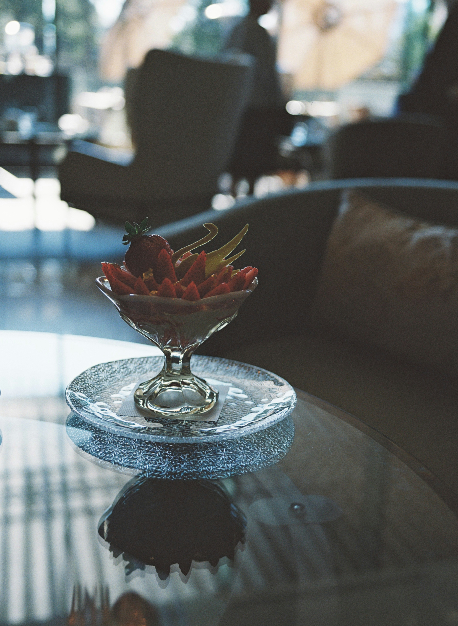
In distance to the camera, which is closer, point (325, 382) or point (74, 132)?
point (325, 382)

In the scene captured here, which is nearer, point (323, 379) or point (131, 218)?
point (323, 379)

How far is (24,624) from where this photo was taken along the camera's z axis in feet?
1.44

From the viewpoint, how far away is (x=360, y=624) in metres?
0.46

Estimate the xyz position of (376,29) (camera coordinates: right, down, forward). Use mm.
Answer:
(1611, -3104, 6922)

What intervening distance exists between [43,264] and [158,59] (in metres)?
1.12

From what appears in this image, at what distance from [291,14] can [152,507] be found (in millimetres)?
6820

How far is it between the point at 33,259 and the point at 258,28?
262 centimetres

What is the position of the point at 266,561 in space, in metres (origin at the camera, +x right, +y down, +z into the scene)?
(0.03, 0.20, 0.52)

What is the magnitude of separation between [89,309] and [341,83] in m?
5.49

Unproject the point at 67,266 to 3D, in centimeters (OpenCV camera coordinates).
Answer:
(-80, -23, 312)

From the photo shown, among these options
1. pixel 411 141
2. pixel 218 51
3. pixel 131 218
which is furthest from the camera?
pixel 218 51

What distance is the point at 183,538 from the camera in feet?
1.79

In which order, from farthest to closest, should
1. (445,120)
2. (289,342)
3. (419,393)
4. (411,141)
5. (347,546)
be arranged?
(445,120)
(411,141)
(289,342)
(419,393)
(347,546)

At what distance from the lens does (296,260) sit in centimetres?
137

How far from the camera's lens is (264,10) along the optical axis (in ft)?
15.1

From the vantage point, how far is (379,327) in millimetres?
1202

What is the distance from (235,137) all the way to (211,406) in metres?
3.04

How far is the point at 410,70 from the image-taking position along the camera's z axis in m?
7.18

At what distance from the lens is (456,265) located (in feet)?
3.78

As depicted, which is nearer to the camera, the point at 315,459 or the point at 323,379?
the point at 315,459

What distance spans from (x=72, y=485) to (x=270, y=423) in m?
0.22

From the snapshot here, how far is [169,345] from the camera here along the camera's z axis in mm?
726
